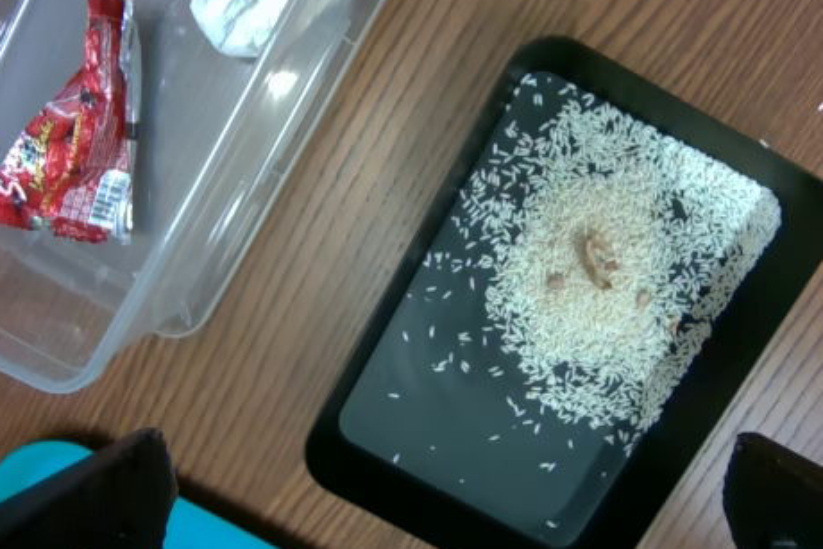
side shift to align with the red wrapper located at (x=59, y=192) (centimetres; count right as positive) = -21
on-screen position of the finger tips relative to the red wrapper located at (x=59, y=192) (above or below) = below
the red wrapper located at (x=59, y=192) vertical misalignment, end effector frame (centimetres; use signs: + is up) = -3
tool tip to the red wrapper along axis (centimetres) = 22
